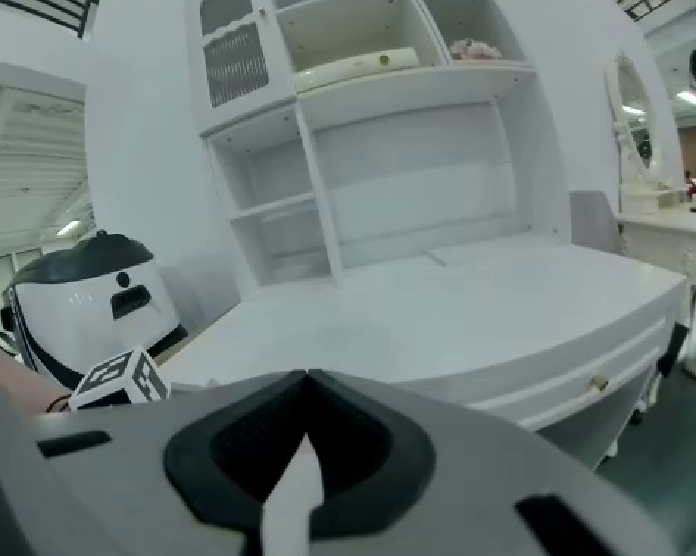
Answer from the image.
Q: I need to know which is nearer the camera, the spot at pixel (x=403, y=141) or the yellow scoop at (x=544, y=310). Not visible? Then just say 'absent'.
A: absent
Q: Find any worktop and give the pixel. Not visible? Then just say 'absent'.
A: (x=449, y=305)
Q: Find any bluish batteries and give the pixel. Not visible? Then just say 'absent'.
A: absent
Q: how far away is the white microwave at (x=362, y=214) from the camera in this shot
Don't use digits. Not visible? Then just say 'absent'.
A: absent
